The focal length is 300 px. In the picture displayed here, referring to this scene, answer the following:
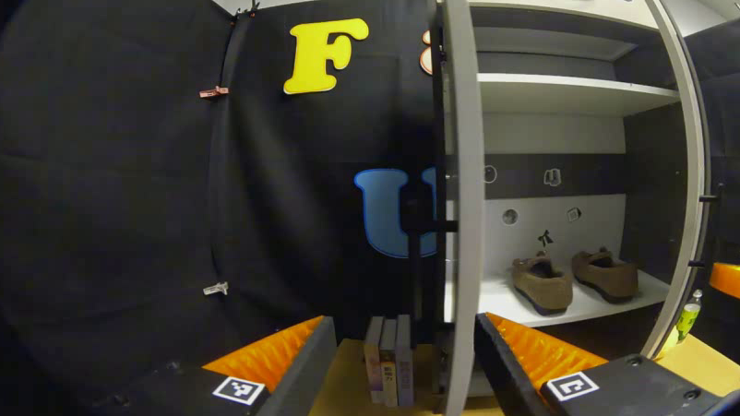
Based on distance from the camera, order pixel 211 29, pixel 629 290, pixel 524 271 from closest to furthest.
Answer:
1. pixel 629 290
2. pixel 524 271
3. pixel 211 29

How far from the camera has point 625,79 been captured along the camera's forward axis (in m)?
0.469

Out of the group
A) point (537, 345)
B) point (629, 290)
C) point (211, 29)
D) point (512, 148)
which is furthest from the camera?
point (211, 29)

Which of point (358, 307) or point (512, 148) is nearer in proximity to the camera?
point (512, 148)

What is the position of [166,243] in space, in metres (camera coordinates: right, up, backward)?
(-0.561, -0.126, -0.667)

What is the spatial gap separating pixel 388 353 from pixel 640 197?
738mm

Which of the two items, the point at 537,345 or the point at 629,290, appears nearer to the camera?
the point at 537,345

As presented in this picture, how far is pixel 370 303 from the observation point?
3.290 ft

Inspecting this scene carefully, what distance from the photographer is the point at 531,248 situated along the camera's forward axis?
0.658m

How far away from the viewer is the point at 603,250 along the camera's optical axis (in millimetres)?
498

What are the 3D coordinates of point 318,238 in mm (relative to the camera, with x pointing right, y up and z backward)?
(-171, -116, -965)

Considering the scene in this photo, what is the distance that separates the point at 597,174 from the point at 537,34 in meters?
0.432

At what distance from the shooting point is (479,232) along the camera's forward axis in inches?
6.76

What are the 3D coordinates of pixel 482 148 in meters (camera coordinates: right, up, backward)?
(0.067, 0.040, -0.164)

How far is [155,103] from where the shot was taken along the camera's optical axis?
0.599 m

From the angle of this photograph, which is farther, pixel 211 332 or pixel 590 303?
pixel 211 332

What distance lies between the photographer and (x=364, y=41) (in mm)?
886

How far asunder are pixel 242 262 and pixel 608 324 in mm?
1128

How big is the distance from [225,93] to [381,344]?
96.6 cm

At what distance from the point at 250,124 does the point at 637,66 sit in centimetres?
114.9

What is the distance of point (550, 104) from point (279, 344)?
0.664 meters

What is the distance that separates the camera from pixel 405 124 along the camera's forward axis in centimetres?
91.0

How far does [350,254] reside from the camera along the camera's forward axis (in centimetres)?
97.9
